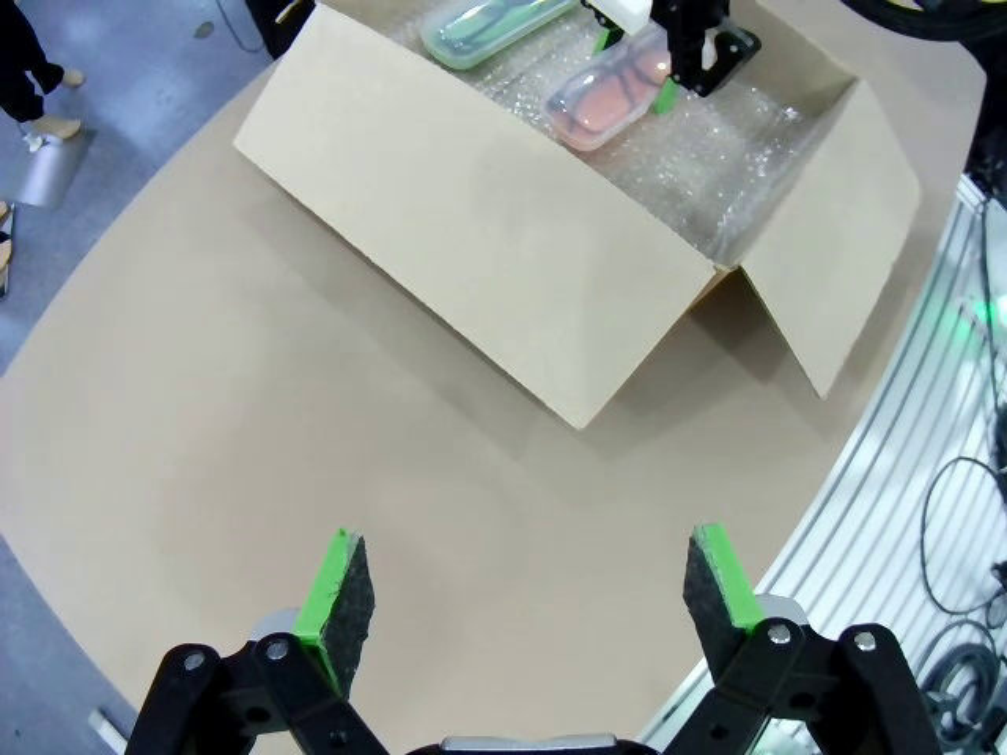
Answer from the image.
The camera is 387 millimetres above the table.
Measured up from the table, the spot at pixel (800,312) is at 86 millimetres.
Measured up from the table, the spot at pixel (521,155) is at 94 millimetres.
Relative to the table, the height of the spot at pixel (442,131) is 86 millimetres.
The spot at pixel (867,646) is 300 millimetres above the table.
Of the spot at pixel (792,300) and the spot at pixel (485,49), the spot at pixel (792,300) is higher.
